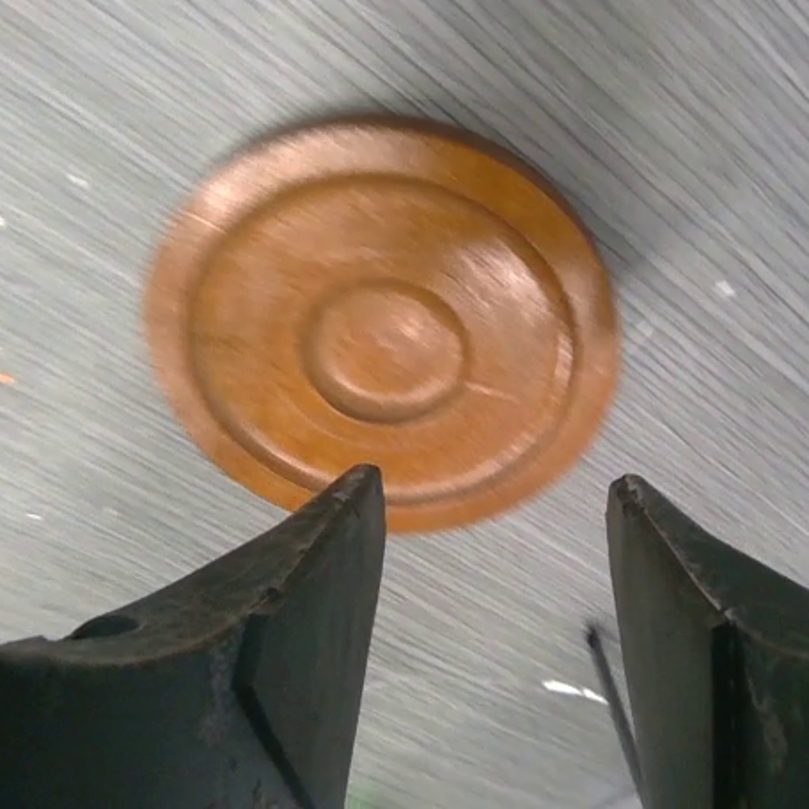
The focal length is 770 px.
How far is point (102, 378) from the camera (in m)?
0.195
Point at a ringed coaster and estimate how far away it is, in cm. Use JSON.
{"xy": [384, 316], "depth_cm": 17.7}
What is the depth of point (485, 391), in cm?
18.8
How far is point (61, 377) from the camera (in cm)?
19.5
